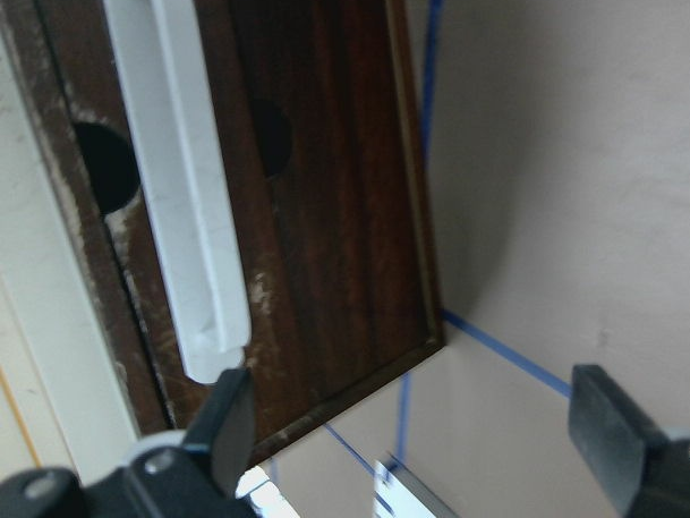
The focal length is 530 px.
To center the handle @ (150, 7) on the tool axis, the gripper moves 10.0 cm to the left and 11.9 cm up.
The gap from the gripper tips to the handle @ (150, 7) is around 17.0 cm.
